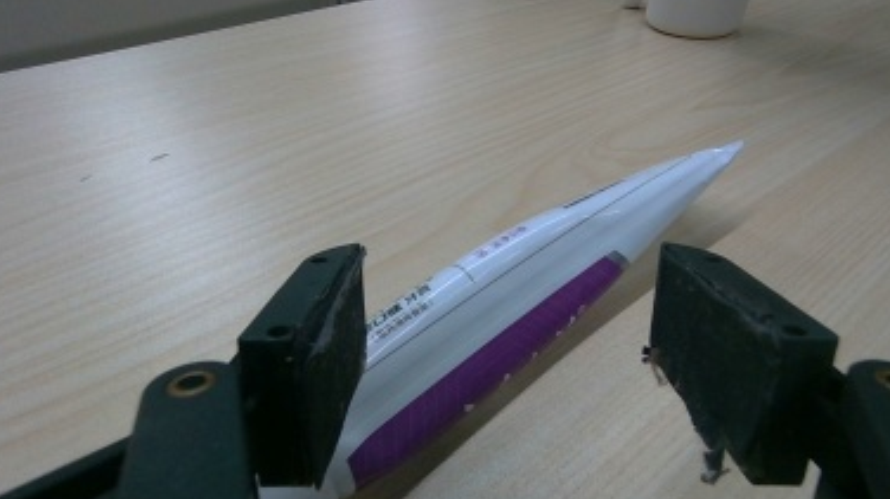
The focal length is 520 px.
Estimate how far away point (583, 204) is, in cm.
16.3
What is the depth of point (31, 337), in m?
0.165
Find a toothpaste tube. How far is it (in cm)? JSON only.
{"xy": [524, 301], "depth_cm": 14.5}
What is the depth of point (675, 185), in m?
0.175
